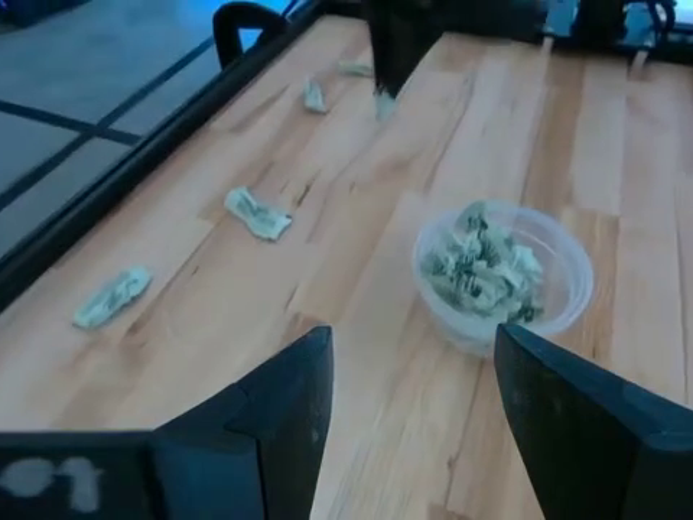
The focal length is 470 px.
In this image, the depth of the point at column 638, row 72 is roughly 516 mm.
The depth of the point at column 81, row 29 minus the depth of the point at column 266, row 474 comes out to 2673 mm.
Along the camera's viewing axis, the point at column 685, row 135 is 435 mm out.
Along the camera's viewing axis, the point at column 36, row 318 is 335 mm out.
